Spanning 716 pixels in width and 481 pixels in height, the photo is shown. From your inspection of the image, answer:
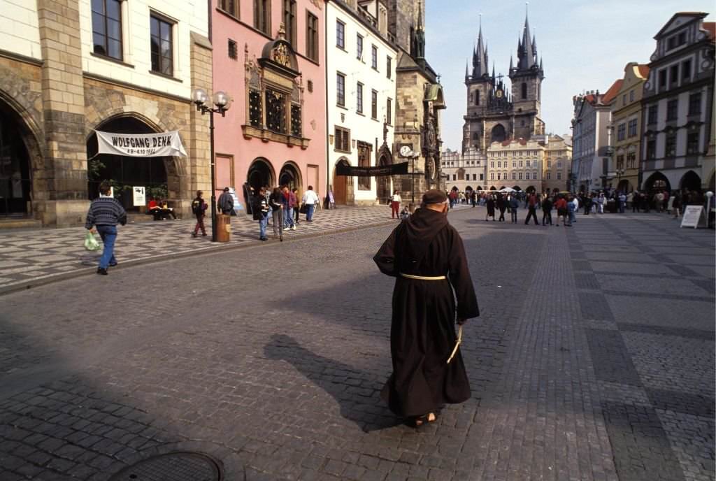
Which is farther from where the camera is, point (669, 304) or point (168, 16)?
point (168, 16)

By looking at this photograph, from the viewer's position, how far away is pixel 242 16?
24.3 metres

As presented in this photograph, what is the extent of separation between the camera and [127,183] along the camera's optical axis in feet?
64.6

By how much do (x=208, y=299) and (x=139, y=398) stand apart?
3.45m

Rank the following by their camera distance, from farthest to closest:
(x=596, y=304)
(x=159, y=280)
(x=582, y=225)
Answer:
(x=582, y=225) → (x=159, y=280) → (x=596, y=304)

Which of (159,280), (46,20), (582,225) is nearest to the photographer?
(159,280)

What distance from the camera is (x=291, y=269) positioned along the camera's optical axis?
9984mm

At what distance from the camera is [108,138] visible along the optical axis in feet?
56.7

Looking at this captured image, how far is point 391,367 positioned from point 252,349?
1.48 meters

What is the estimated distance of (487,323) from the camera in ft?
19.7

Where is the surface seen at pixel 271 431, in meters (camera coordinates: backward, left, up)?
(-3.34, 0.59, -1.31)

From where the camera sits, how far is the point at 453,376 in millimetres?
3404

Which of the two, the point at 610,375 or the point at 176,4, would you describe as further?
the point at 176,4

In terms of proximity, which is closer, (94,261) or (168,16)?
(94,261)

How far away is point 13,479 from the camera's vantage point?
280cm

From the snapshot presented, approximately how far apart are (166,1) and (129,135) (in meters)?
6.39

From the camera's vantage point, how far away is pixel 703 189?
37.9m

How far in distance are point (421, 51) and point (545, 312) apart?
44.4 m

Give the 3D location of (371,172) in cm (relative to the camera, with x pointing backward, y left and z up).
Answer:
(-3094, -87, 435)

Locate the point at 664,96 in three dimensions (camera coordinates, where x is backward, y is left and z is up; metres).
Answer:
(-46.31, -29.28, 13.72)

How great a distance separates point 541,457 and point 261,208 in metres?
12.6

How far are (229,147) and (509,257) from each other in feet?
52.8

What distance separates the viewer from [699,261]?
37.2 ft
